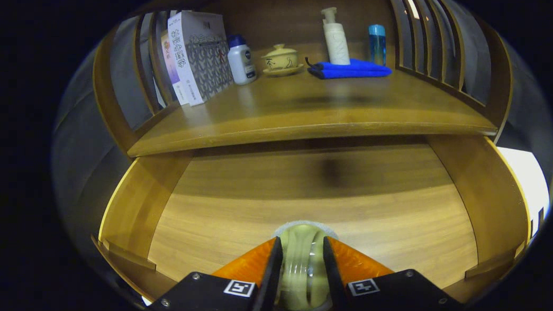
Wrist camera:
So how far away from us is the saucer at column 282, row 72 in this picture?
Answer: 30 centimetres
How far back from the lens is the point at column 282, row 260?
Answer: 11 centimetres
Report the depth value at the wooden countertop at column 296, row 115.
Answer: 15 centimetres
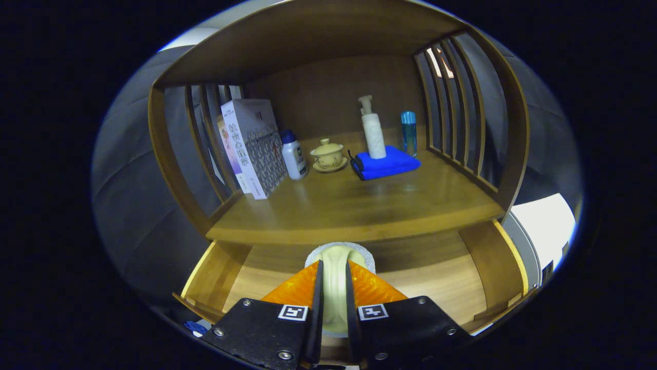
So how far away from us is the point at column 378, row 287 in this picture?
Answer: 9 centimetres
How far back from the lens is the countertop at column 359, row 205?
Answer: 26 centimetres
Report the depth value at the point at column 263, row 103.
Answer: 33 centimetres
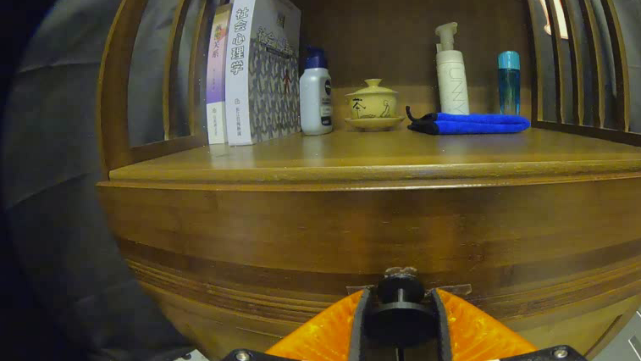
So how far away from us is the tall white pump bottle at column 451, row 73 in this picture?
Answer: 34 centimetres
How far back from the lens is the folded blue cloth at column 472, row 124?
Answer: 27 centimetres
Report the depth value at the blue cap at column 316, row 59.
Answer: 34 centimetres
